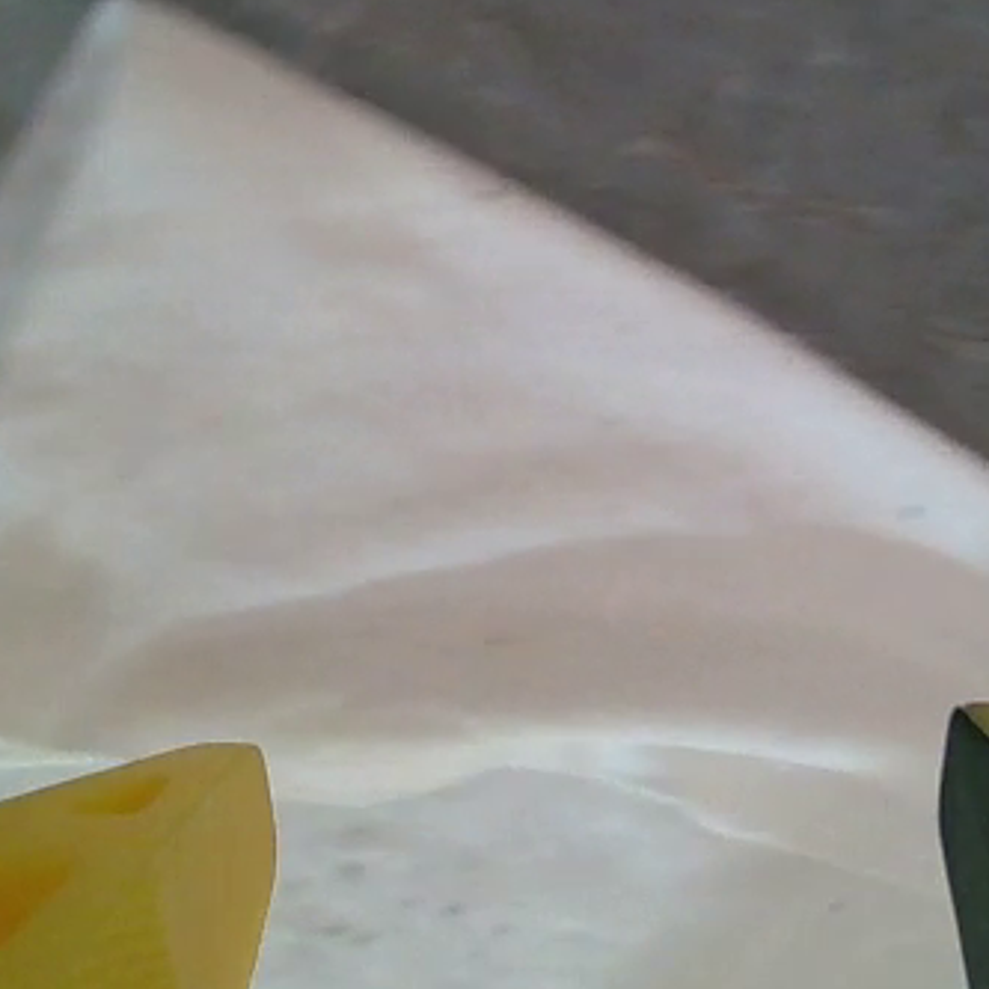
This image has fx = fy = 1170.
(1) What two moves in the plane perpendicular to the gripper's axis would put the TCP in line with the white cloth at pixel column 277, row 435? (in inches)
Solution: Move the gripper 2.3 in to the left and 1.4 in down.
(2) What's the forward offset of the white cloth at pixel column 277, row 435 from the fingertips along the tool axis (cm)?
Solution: 11.1 cm or so.
